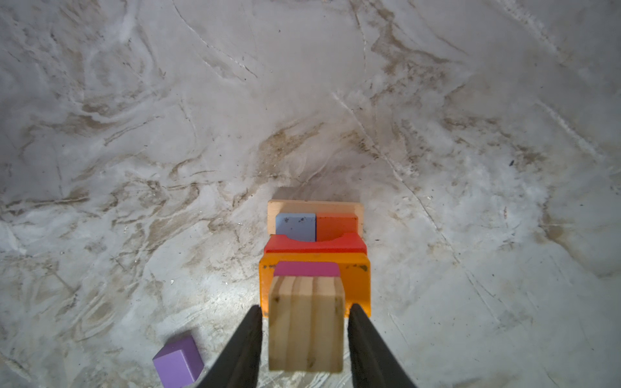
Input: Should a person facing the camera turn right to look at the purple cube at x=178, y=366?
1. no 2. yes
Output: 2
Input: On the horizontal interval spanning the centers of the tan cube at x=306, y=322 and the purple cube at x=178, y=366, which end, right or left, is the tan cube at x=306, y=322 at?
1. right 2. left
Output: 1
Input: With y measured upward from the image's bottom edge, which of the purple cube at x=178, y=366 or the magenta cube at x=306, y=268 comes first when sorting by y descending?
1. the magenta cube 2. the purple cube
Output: 1
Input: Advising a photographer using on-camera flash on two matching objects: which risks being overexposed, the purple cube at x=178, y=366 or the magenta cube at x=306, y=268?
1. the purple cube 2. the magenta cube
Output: 2
